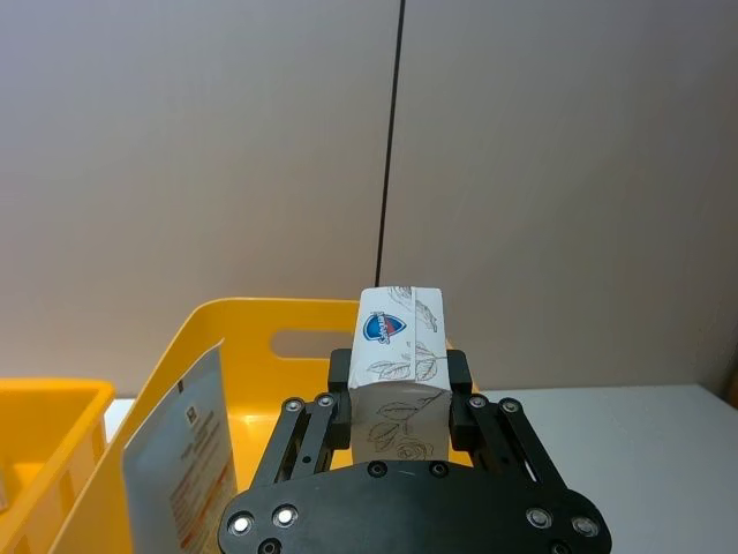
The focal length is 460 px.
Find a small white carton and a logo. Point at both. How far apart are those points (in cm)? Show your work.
Small white carton: pixel (398, 374), depth ~ 15.2 cm
Logo: pixel (381, 326), depth ~ 16.7 cm
Offset across the image ~ 1.5 cm
Depth offset = 16.7 - 15.2 = 1.5 cm
Distance = sqrt(offset across the image**2 + depth offset**2) = sqrt(1.5**2 + 1.5**2) = 2.1 cm
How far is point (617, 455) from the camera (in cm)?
42.6
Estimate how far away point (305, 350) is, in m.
0.45
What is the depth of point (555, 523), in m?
0.11
